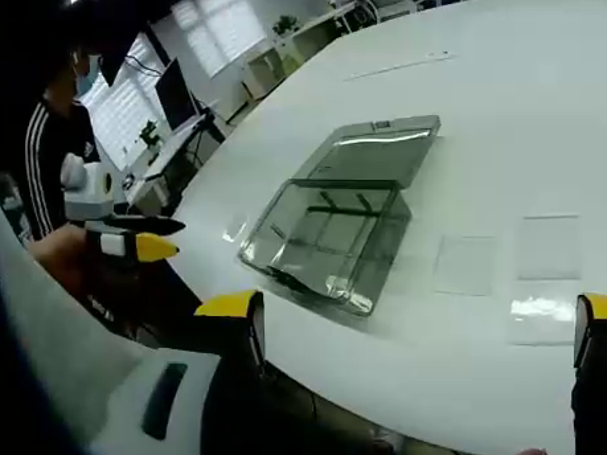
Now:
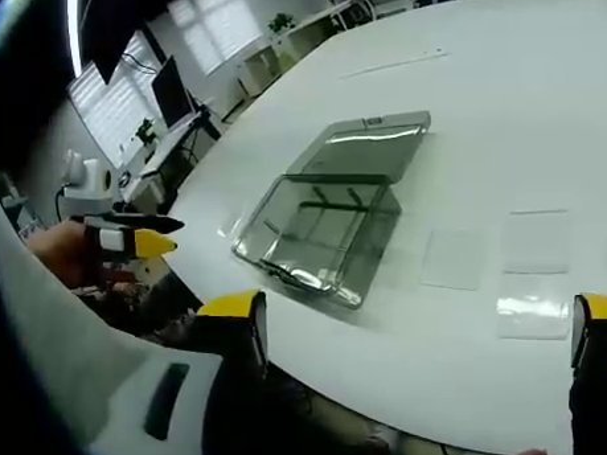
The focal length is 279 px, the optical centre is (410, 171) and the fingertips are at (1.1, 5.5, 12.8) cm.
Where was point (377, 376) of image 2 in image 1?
[387, 383]
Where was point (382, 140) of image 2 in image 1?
[391, 143]
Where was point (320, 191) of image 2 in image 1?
[328, 196]
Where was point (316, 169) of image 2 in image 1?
[324, 175]
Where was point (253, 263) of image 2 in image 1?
[260, 269]
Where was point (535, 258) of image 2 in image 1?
[546, 263]
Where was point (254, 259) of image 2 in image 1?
[261, 265]
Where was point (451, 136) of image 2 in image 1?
[460, 139]
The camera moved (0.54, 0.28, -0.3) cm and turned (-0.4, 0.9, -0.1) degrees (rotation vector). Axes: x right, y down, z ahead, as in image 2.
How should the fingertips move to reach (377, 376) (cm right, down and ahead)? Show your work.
Same point in image 1: (387, 383)
Lens distortion: too large to triangulate
Depth by eye ~ 16.4 cm
Right of the camera ~ -2.5 cm
Down from the camera ~ 15.1 cm
Offset = (right, down, depth) - fingertips = (-2.5, 15.1, 16.4) - (1.1, 5.5, 12.8) = (-3.6, 9.6, 3.6) cm
Would closing now pinch that exact spot? no
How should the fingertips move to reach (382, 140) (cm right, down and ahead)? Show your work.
Same point in image 1: (391, 143)
Lens distortion: small
Corrected for the turn = (391, 143) rotated by (0.4, -0.9, 0.1) degrees = (387, 141)
Parallax in x = 387 - 382 = 5 px, too small to triangulate
Depth by eye ~ 34.0 cm
Right of the camera = (x - centre x) * depth / focal length = (382 - 410) * 34.0 / 279 = -3.4 cm
Down from the camera = (y - centre y) * depth / focal length = (140 - 171) * 34.0 / 279 = -3.8 cm
Offset = (right, down, depth) - fingertips = (-3.4, -3.8, 34.0) - (1.1, 5.5, 12.8) = (-4.5, -9.3, 21.2) cm
Would closing now pinch that exact spot? no
